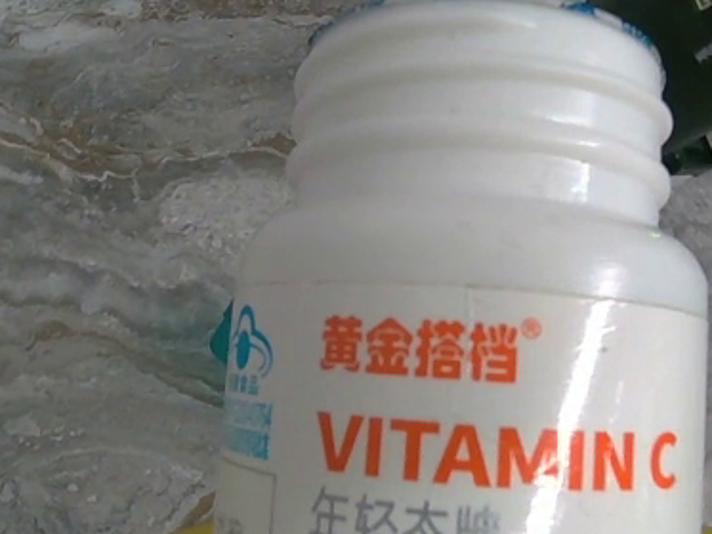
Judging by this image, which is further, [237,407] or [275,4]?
[275,4]

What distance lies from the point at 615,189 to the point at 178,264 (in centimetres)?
24.1

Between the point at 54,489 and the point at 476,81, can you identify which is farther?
the point at 54,489

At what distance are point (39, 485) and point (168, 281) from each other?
0.081m

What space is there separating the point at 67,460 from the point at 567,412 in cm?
22.0

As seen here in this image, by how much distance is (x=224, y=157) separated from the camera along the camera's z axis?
31.6 cm

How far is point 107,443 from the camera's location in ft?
0.808

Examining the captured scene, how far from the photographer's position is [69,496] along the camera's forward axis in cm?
23.6

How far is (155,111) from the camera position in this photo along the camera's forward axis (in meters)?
0.323

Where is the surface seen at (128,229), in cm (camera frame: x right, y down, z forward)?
(-8.5, -1.4, 29.0)

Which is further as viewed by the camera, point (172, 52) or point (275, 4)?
point (275, 4)

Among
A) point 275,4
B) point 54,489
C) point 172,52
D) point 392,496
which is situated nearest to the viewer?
point 392,496

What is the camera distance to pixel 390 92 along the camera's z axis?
2.44 inches

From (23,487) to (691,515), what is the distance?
221 mm

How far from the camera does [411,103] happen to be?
61 millimetres

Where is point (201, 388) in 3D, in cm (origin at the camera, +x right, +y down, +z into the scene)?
(-5.2, 4.2, 26.1)

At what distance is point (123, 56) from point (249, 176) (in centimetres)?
8.2

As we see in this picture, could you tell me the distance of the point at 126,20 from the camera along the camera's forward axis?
0.348 meters

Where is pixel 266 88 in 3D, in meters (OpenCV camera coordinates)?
(-0.039, -0.080, 0.341)

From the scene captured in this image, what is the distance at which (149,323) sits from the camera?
0.889 feet

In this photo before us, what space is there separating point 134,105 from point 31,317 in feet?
0.341

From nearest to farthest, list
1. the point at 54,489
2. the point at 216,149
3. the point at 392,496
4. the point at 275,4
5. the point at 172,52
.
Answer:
the point at 392,496 < the point at 54,489 < the point at 216,149 < the point at 172,52 < the point at 275,4

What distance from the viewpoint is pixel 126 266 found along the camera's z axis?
28.2cm
